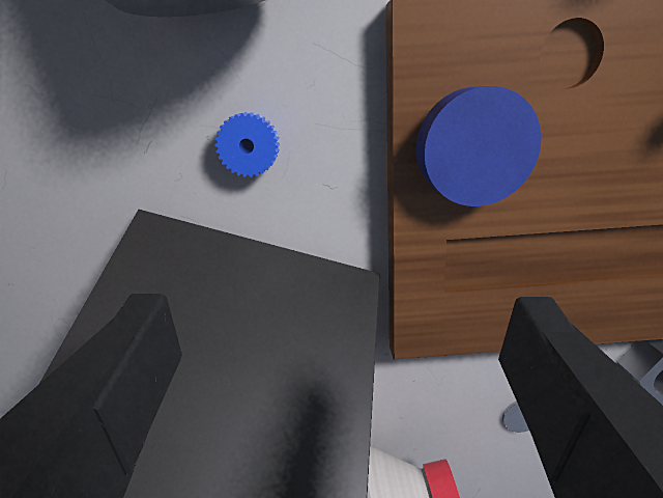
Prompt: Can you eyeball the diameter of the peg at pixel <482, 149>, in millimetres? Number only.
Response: 46

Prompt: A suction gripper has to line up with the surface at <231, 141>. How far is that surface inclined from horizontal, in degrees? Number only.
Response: 0

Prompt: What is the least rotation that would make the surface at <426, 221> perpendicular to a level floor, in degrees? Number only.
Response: 90

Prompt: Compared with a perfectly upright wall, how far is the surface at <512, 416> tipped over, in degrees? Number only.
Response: 89

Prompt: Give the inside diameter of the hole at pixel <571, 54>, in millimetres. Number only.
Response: 25

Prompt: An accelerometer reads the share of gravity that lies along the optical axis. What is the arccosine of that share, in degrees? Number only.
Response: 21

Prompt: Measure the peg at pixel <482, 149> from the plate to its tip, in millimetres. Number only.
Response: 14

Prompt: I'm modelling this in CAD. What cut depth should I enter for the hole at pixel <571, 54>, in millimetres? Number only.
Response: 4

